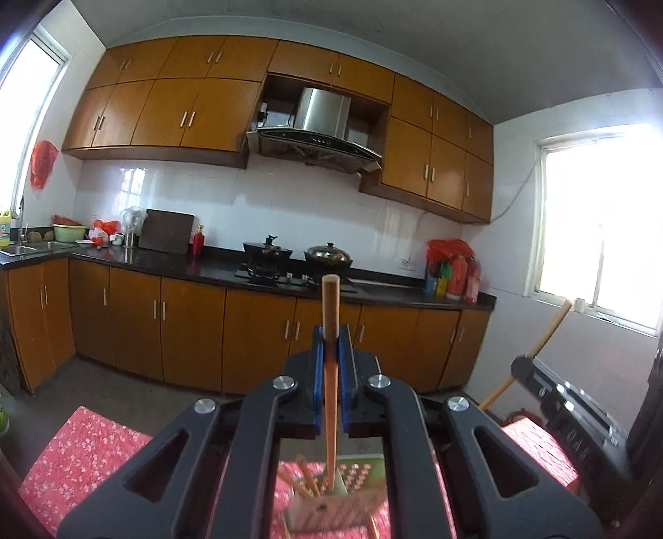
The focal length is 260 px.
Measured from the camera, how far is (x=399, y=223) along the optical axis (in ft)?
6.86

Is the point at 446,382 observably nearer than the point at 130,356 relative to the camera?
No

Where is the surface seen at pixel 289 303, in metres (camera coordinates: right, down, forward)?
(-0.220, 0.177, 1.362)

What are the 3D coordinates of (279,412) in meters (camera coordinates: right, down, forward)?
(-0.015, 0.043, 0.067)

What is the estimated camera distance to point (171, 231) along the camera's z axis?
1589 mm

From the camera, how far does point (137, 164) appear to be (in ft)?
4.89

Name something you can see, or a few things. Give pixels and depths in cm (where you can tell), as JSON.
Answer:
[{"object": "red flowered tablecloth", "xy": [83, 452]}, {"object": "dark counter", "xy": [166, 265], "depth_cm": 126.0}, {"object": "wooden chopstick", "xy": [330, 315], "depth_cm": 10.4}, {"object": "perforated holder", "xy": [332, 504]}, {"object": "range hood", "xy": [319, 141], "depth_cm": 140.0}]

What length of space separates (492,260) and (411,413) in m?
2.25

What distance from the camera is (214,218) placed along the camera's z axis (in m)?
1.72

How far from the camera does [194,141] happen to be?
126.9 centimetres

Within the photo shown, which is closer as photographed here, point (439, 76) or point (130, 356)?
point (130, 356)

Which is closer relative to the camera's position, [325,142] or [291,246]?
[325,142]

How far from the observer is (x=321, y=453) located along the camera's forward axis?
1.07m

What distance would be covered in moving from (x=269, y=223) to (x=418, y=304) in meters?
1.20

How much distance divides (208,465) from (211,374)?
153.7 cm

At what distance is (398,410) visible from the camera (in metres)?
0.06

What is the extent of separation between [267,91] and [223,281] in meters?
1.43

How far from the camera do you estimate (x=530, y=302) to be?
1.43 meters
